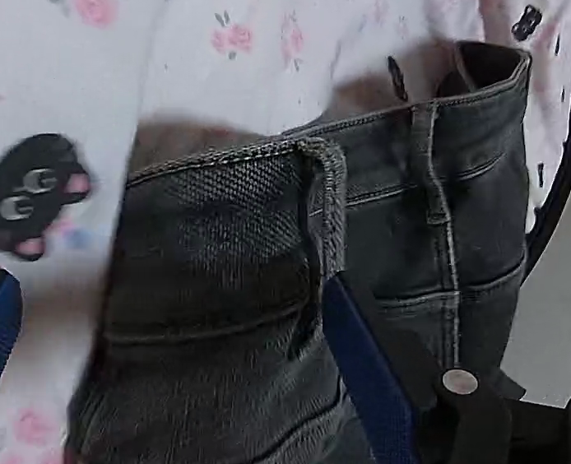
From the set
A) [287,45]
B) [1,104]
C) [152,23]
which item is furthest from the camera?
[287,45]

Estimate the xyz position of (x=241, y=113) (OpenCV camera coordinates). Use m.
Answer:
(-0.017, -0.046, 0.192)

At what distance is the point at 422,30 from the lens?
36.3cm

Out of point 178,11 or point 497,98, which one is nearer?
point 178,11

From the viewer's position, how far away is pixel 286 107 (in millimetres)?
224

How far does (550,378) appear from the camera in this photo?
1305 millimetres

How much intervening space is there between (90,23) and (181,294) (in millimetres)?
75

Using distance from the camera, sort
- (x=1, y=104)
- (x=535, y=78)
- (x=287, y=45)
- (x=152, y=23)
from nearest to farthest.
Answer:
(x=1, y=104) → (x=152, y=23) → (x=287, y=45) → (x=535, y=78)

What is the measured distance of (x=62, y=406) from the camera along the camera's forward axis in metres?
0.13

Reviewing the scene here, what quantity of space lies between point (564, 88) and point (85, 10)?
0.69 metres

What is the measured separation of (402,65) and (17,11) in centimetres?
30.0

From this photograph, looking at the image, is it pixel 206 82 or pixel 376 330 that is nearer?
pixel 376 330

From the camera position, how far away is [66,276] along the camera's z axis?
12.0 cm

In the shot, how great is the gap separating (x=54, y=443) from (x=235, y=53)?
0.494 feet

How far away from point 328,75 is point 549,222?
59.0cm

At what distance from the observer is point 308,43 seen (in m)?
0.23

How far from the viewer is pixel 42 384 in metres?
0.12

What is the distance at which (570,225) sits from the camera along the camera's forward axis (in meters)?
1.53

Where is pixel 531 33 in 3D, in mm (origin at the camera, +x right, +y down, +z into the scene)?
(230, -161, 393)

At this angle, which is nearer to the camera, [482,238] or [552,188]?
[482,238]

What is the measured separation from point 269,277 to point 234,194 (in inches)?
0.95

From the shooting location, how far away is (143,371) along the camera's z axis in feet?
0.43

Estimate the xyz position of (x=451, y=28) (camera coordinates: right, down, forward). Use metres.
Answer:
(0.145, -0.159, 0.383)
